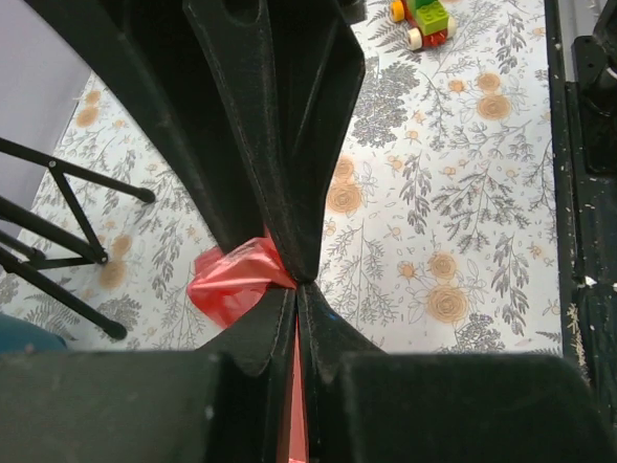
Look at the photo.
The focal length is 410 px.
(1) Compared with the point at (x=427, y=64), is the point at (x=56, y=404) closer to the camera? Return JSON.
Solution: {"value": true}
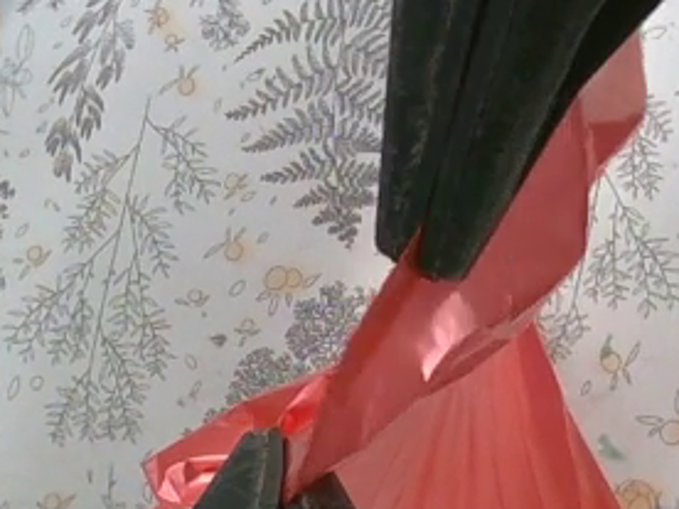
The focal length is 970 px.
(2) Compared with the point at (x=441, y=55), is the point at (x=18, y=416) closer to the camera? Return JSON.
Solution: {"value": false}
